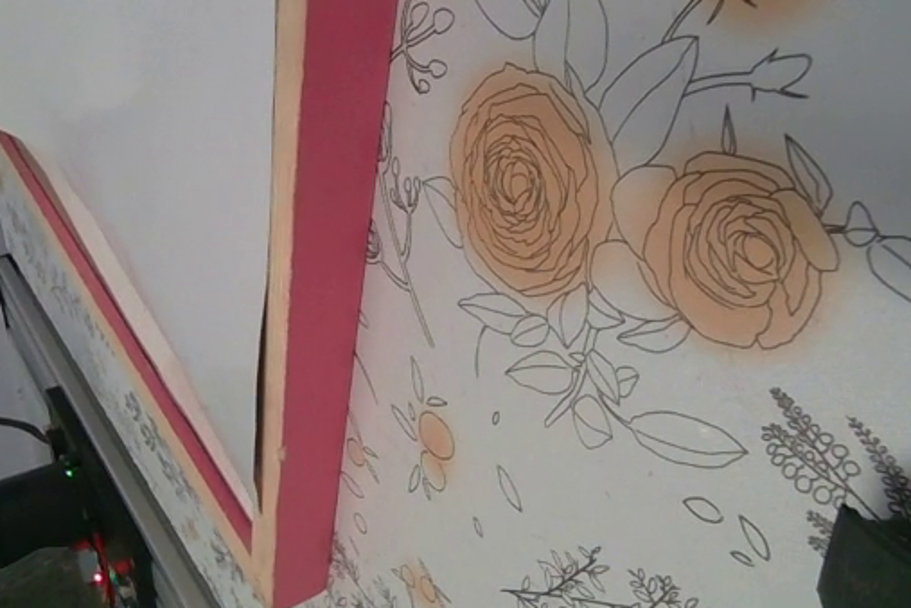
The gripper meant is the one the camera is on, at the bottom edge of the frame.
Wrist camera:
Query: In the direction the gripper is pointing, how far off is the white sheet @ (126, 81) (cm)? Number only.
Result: 18.3
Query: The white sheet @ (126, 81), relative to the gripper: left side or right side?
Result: left
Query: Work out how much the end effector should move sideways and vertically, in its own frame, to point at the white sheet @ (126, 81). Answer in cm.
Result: left 11.2 and up 3.3
